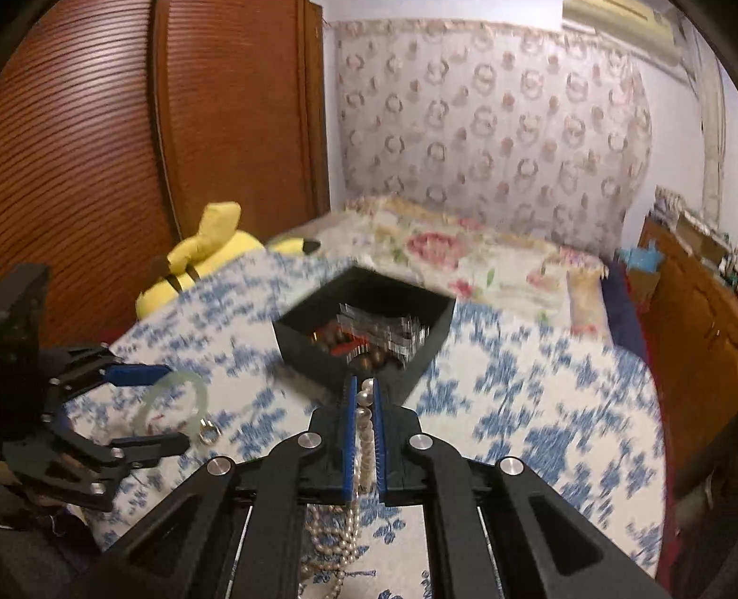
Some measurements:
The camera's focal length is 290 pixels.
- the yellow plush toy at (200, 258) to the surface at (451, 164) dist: 178 cm
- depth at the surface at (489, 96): 146 cm
